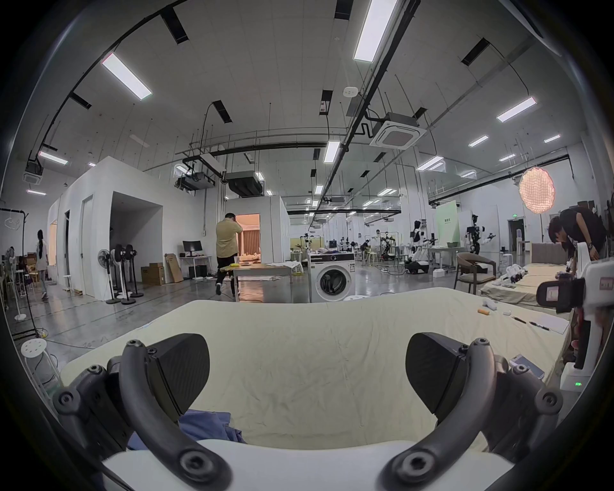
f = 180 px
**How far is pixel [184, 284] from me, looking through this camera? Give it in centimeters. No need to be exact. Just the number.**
432

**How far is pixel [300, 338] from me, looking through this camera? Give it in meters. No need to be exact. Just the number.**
0.69

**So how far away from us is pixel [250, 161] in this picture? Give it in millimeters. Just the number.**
7994

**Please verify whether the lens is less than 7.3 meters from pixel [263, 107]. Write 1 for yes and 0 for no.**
1

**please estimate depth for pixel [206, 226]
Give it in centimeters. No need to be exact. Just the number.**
625

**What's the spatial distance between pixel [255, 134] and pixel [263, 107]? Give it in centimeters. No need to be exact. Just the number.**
145

